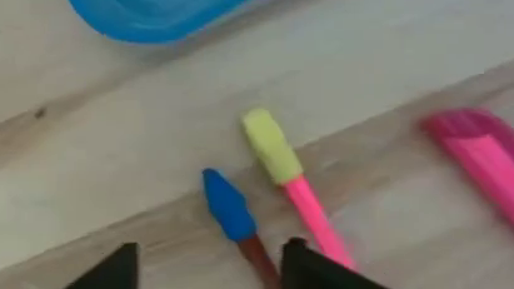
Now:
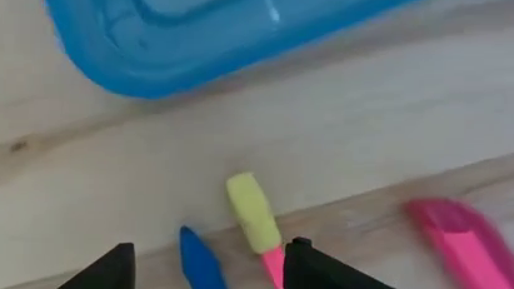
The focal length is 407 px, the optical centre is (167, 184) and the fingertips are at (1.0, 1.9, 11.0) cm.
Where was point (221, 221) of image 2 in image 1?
[242, 158]
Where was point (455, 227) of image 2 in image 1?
[476, 139]
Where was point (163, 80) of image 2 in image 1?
[168, 29]
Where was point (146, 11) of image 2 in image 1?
out of view
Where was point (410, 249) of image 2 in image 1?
[432, 166]
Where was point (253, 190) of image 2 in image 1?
[269, 126]
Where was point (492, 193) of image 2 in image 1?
[507, 99]
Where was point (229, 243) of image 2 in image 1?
[252, 177]
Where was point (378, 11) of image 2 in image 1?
out of view
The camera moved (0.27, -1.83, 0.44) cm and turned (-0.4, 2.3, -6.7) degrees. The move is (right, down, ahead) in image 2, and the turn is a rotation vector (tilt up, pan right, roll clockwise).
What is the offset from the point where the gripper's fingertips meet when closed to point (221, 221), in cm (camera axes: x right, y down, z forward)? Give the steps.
Match in image 1: (242, 158)
Lens distortion: small
Corrected for the turn = (242, 158) rotated by (0.4, -2.3, 6.7) degrees = (228, 163)
Shift in y = 163 − 221 = -58 px
Pixels from centre = 163 − 184 = -21 px
Depth = (focal length × move down − pixels from centre × move ahead) / shift = (407 × (-1.83) − (-21) × 0.44) / (-58) = (-744.81 − (-9.24)) / (-58) = -735.57 / (-58) = 12.7 cm
Right of the camera = (x − centre x) × depth / focal length = (221 − 167) × 12.7 / 407 = 1.7 cm
Down from the camera = (y − centre y) × depth / focal length = (221 − 184) × 12.7 / 407 = 1.2 cm
Offset = (right, down, depth) − fingertips = (1.7, 1.2, 12.7) − (1.0, 1.9, 11.0) = (0.7, -0.7, 1.7) cm
If I closed now, would that point be between the fingertips? no
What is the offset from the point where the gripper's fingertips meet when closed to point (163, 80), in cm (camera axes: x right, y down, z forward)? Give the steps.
Match in image 1: (168, 29)
Lens distortion: small
Corrected for the turn = (168, 29) rotated by (0.4, -2.3, 6.7) degrees = (170, 26)
Shift in y = 26 − 80 = -54 px
Pixels from centre = 26 − 184 = -158 px
Depth = (focal length × move down − pixels from centre × move ahead) / shift = (407 × (-1.83) − (-158) × 0.44) / (-54) = (-744.81 − (-69.52)) / (-54) = -675.29 / (-54) = 12.5 cm
Right of the camera = (x − centre x) × depth / focal length = (163 − 167) × 12.5 / 407 = -0.1 cm
Down from the camera = (y − centre y) × depth / focal length = (80 − 184) × 12.5 / 407 = -3.2 cm
Offset = (right, down, depth) − fingertips = (-0.1, -3.2, 12.5) − (1.0, 1.9, 11.0) = (-1.1, -5.1, 1.5) cm
If I closed now, would that point be between the fingertips? no
